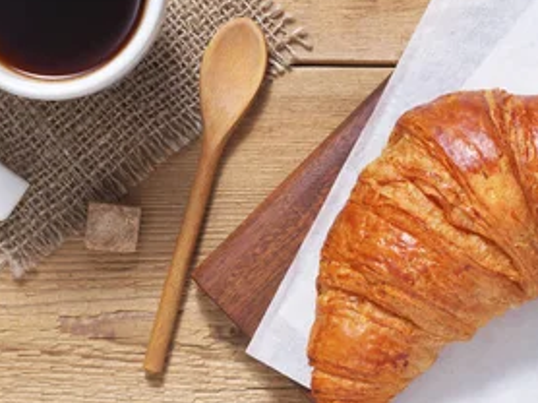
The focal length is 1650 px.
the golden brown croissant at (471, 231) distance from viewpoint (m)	0.53
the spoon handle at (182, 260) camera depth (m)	0.59
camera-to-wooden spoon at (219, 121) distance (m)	0.59
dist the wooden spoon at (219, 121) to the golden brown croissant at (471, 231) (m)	0.11
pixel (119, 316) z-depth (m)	0.61
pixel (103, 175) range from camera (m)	0.60
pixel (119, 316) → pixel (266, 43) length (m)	0.11
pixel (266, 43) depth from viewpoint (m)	0.60
